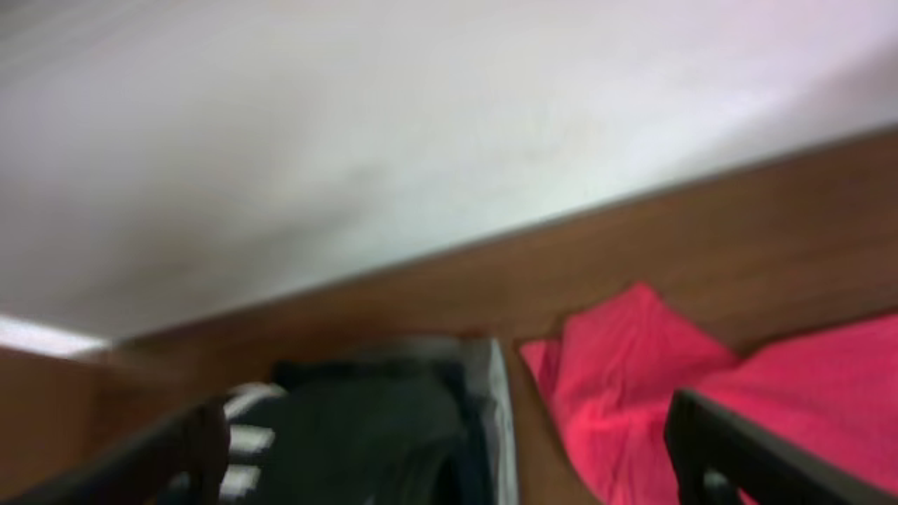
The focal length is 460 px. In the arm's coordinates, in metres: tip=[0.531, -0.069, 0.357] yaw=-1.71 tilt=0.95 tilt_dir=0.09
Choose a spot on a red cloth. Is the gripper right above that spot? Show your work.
Red cloth: at (811, 387)
Where the gripper would land: (573, 461)
Error right in the image ≈ 0.201 m
Error up in the image ≈ 0.054 m
Image right, in the arm's axes = (cos(yaw), sin(yaw)) = (cos(-1.71), sin(-1.71)) = (-0.139, -0.990)
Image up, in the arm's axes = (-sin(yaw), cos(yaw)) = (0.990, -0.139)
Move = error right * image right + error up * image up = 0.201 * (-0.139, -0.990) + 0.054 * (0.990, -0.139) = (0.026, -0.206) m
Goal = tip + move = (0.531, -0.069) + (0.026, -0.206) = (0.557, -0.275) m
Length of the move = sqrt(0.026^2 + (-0.206)^2) = 0.208 m
Lined up (within 0.02 m)? 0.208 >= 0.02, so no
